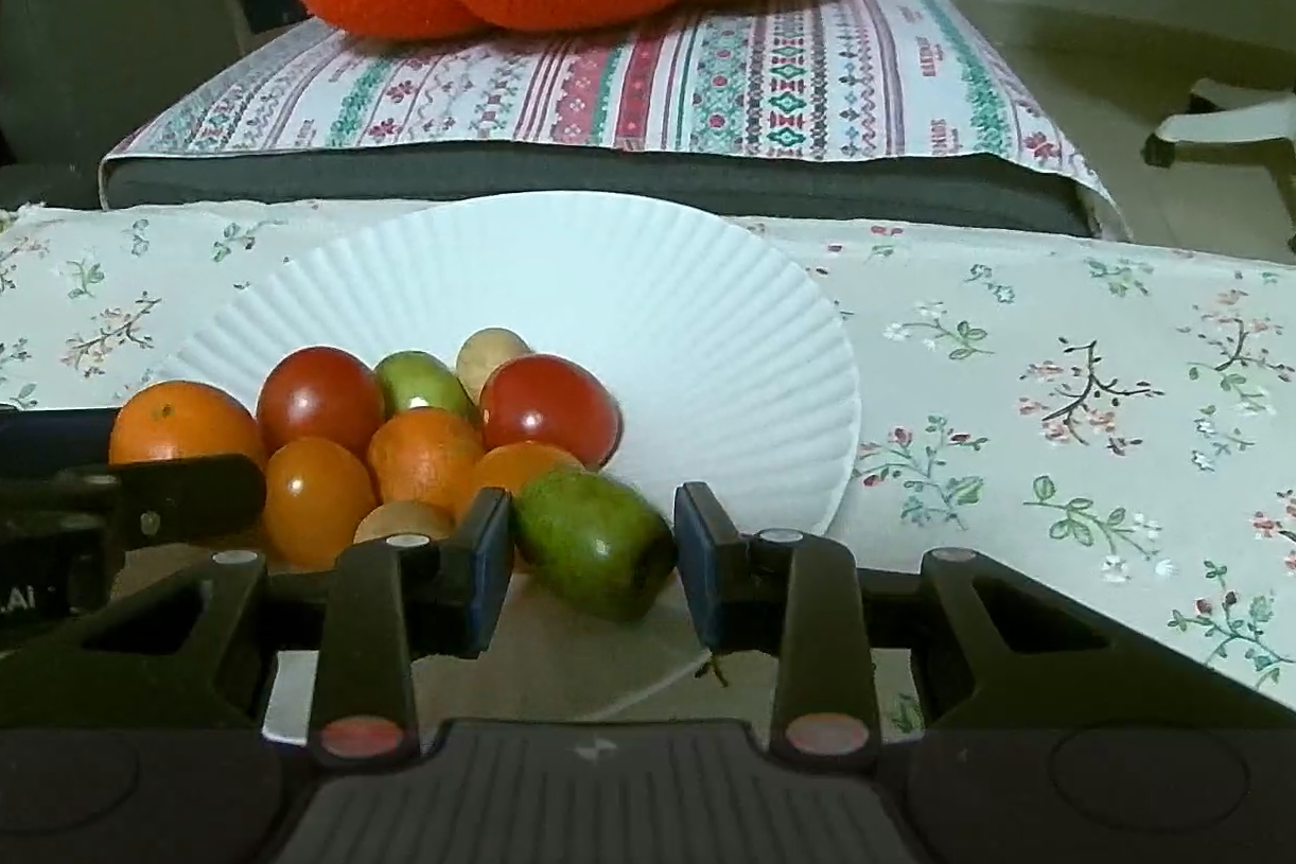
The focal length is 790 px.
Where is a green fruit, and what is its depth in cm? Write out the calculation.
Position in the image: (593, 539)
Endpoints: (560, 599), (618, 482)
Size in the image = sqrt((618 - 560)^2 + (599 - 482)^2) = 131 px
True size: about 2.4 cm
Depth = focal length * true size / size in the image = 790 * 2.4 / 131 = 14.5 cm
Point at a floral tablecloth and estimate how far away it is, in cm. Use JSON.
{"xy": [1130, 406], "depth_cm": 22.3}
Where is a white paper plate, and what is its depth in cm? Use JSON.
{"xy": [685, 300], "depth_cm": 24.7}
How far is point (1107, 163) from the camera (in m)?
1.035
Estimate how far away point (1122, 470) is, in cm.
20.3
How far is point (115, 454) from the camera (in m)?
0.172
